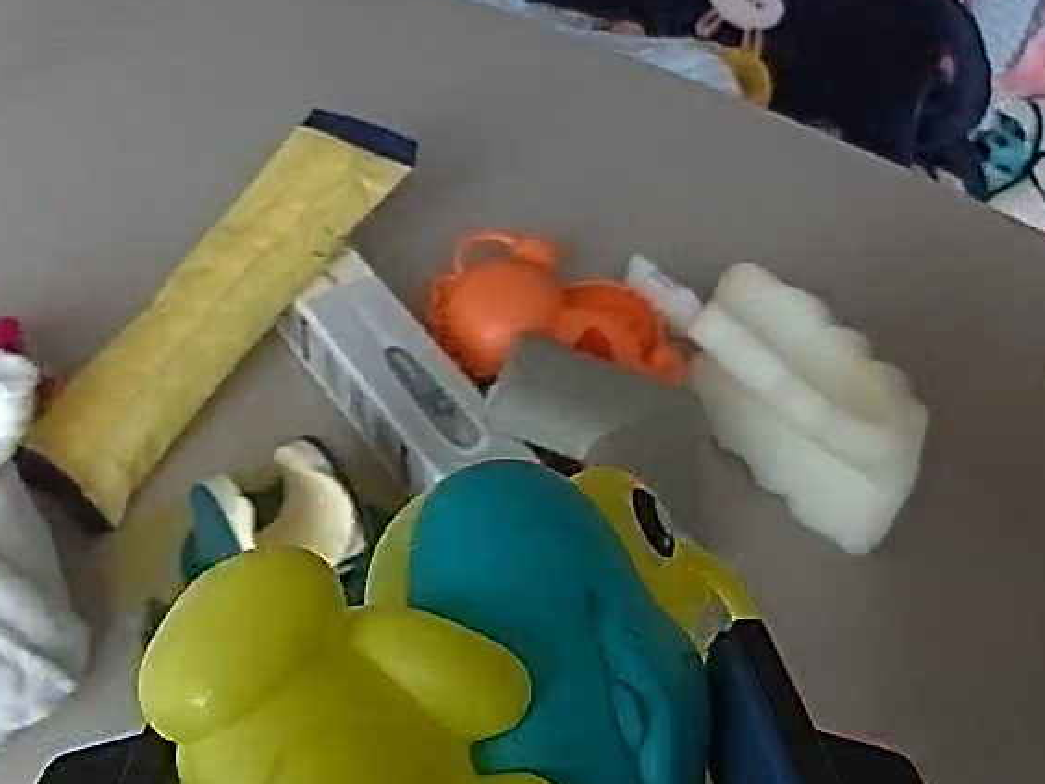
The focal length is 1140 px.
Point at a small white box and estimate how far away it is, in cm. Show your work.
Position in the image: (381, 370)
Edge pixels: (354, 427), (441, 350)
Size in the image = √((441 - 354)² + (427 - 350)²) = 116 px
Physical size ≈ 3.3 cm
Distance from the camera = focal length × physical size / size in the image = 1140 × 3.3 / 116 = 32.4 cm
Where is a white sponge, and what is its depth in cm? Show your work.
Position in the image: (807, 398)
Edge pixels: (702, 311), (905, 496)
Size in the image = √((905 - 702)² + (496 - 311)²) = 275 px
Physical size ≈ 7.8 cm
Distance from the camera = focal length × physical size / size in the image = 1140 × 7.8 / 275 = 32.3 cm
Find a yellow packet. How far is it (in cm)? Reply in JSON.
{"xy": [224, 315], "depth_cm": 31.7}
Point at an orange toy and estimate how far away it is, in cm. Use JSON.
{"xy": [557, 315], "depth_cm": 33.9}
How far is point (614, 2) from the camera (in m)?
0.665
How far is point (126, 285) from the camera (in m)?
0.372
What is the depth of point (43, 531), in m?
0.267
